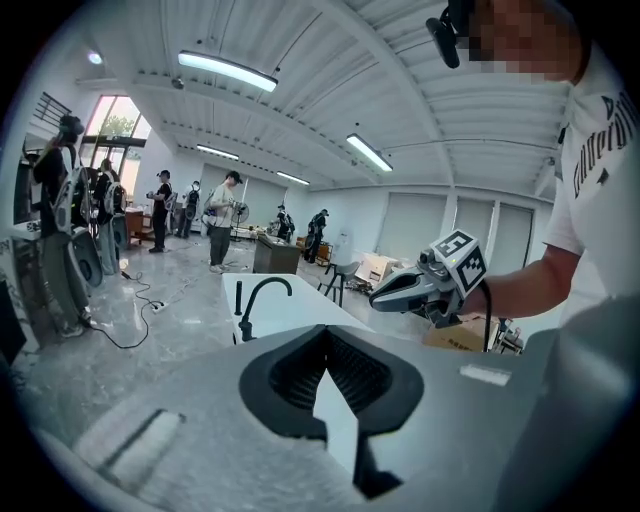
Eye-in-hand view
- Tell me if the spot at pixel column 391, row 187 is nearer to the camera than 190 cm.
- nope
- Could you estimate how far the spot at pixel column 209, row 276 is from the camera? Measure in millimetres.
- It's about 2125 mm away.
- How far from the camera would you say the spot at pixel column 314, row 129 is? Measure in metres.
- Somewhere near 2.438 m.
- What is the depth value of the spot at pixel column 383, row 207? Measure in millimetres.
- Its depth is about 4034 mm.
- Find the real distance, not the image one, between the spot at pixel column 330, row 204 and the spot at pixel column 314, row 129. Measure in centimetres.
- Around 315.1 cm.
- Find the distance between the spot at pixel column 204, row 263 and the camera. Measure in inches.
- Close to 100.0 in.
